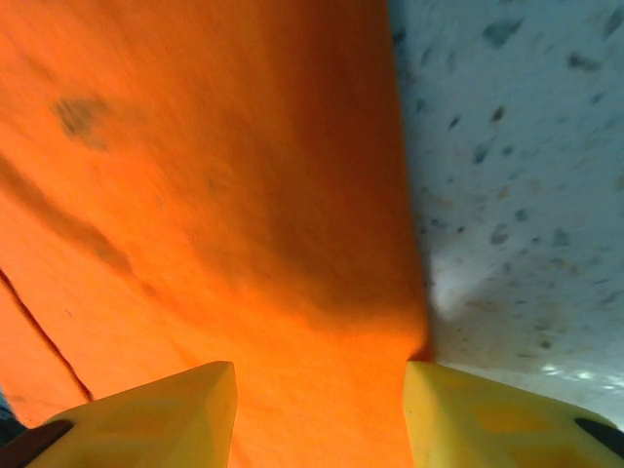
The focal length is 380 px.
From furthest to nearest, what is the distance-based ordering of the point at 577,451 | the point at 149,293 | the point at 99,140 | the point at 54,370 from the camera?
the point at 54,370
the point at 149,293
the point at 99,140
the point at 577,451

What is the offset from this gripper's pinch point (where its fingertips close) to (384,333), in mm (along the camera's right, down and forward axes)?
(16, -11, 1)

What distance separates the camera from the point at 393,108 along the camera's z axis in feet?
0.216

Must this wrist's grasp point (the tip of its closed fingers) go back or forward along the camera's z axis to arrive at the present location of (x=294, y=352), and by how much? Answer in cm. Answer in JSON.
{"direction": "forward", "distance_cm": 1.8}

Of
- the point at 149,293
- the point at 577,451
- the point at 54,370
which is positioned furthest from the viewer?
the point at 54,370

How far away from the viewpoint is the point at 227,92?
0.077 m

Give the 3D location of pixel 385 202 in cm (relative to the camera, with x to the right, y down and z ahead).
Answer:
(1.4, -0.7, 7.6)

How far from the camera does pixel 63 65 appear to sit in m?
0.092

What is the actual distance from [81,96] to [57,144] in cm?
2.3

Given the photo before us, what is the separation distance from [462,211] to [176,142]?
6.5cm

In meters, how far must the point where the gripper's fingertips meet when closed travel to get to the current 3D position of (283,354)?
0.023

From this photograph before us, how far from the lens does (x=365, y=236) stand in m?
0.082

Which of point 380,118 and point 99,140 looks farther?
point 99,140

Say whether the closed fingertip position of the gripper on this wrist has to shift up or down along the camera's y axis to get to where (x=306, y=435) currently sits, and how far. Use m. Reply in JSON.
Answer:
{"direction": "down", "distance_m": 0.035}

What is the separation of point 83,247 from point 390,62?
0.388ft

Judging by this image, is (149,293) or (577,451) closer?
(577,451)

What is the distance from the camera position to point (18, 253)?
0.151 m

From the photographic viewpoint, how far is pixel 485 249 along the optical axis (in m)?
0.073

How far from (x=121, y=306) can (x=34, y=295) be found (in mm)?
57

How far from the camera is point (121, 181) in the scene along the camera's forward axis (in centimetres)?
10.6

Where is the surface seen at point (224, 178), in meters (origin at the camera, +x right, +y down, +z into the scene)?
(-0.021, -0.014, 0.090)

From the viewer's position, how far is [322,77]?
6.8 cm

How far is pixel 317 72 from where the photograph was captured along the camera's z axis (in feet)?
0.222

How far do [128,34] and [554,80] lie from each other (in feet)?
0.265

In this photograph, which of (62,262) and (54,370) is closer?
(62,262)

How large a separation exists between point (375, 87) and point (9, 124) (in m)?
0.113

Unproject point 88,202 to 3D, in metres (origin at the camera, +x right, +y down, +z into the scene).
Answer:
(-0.070, -0.011, 0.118)
